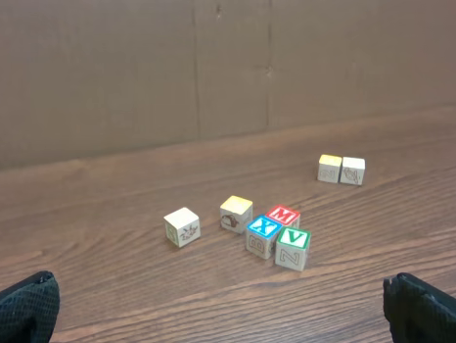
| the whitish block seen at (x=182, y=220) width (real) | 4.2 cm |
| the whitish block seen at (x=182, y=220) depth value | 36.2 cm |
